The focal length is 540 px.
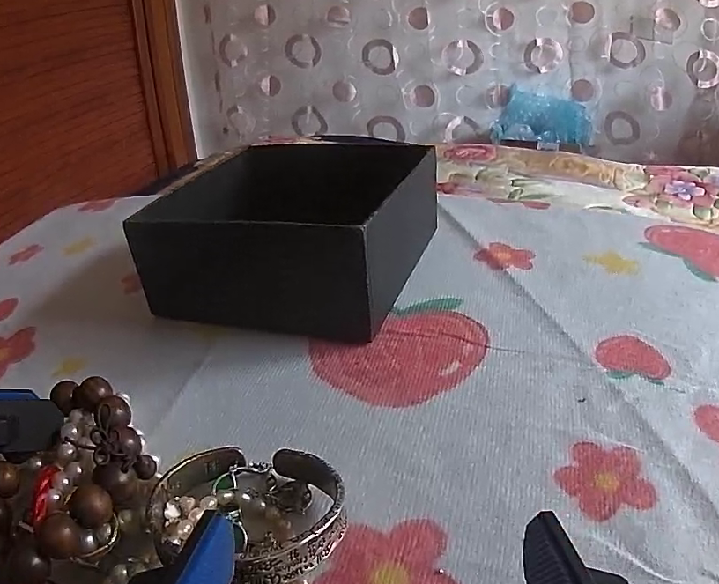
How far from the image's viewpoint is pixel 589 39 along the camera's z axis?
69.98 inches

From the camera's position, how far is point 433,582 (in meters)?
0.136

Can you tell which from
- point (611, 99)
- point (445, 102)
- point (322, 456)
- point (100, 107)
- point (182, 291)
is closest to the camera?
point (322, 456)

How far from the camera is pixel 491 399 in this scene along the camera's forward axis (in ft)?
0.665

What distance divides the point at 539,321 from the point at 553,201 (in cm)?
98.4

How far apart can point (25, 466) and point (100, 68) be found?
125.3 cm

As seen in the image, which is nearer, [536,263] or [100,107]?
[536,263]

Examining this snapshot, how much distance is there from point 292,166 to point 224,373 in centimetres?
16.2

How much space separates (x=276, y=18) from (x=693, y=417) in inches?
89.23

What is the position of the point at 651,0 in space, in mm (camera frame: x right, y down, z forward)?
(1041, -1137, 1593)

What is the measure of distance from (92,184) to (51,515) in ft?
3.964

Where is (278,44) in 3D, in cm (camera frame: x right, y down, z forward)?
(-33.8, -105.2, 210.4)

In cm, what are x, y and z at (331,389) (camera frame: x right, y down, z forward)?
(-1.1, 3.9, 21.6)

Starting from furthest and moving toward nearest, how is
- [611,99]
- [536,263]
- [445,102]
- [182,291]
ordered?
1. [445,102]
2. [611,99]
3. [536,263]
4. [182,291]

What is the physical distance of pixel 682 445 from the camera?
6.70 inches

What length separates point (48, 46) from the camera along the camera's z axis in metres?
0.956

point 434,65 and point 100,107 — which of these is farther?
point 434,65

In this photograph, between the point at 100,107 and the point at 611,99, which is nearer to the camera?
the point at 100,107

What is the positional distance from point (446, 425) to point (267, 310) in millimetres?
101

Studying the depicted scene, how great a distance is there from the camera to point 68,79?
1037mm

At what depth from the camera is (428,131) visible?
2.139 meters

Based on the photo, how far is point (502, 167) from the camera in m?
1.322

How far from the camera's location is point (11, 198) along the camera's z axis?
0.929m
